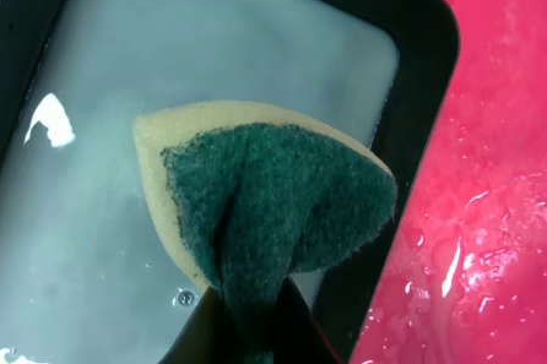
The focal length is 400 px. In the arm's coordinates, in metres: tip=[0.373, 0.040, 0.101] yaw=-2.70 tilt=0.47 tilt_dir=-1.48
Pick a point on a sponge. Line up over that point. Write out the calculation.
Sponge: at (271, 191)
Going straight down, the gripper lands at: (250, 294)
Gap right in the image ≈ 0.001 m
Gap up in the image ≈ 0.026 m
Image right, in the arm's axes = (cos(yaw), sin(yaw)) = (cos(-2.70), sin(-2.70)) = (-0.904, -0.427)
Image up, in the arm's axes = (-sin(yaw), cos(yaw)) = (0.427, -0.904)
Move = gap right × image right + gap up × image up = 0.001 × (-0.904, -0.427) + 0.026 × (0.427, -0.904) = (0.010, -0.024) m
Target = tip + move = (0.373, 0.040) + (0.010, -0.024) = (0.383, 0.016) m
Distance to move = √(0.010² + (-0.024)²) = 0.026 m
Lined up before the move (within 0.02 m)? 0.026 ≥ 0.02, so no
